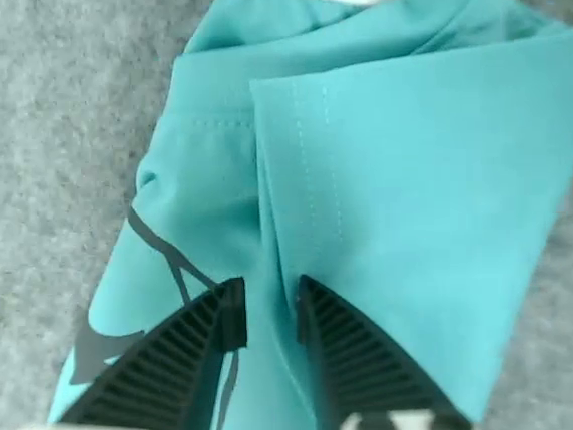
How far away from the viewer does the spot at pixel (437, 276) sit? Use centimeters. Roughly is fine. ~14 cm.
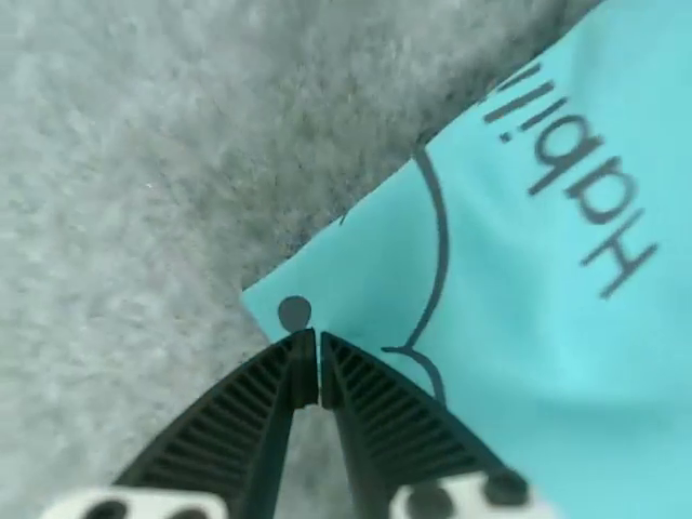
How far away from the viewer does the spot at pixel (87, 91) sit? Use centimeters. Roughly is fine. ~16 cm.
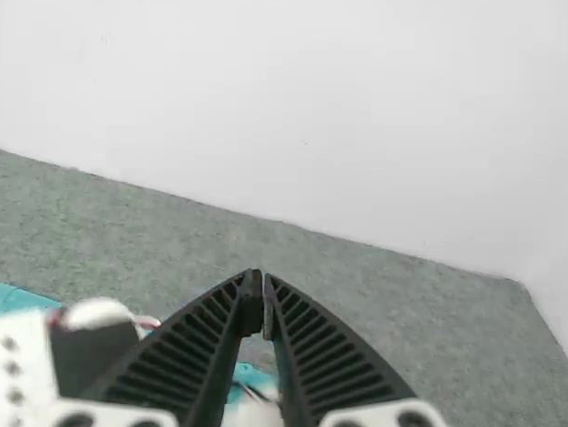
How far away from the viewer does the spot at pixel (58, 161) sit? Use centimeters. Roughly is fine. ~57 cm.
